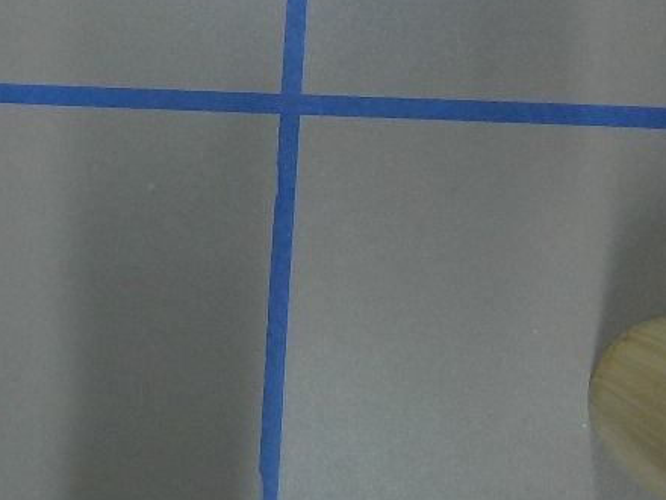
In camera coordinates, the surface at column 292, row 111 has a depth of 0.340 meters.
From where the picture was taken, the surface at column 309, row 252 is about 0.342 meters away.
The range from the camera to the surface at column 93, row 106 is 0.342 meters.
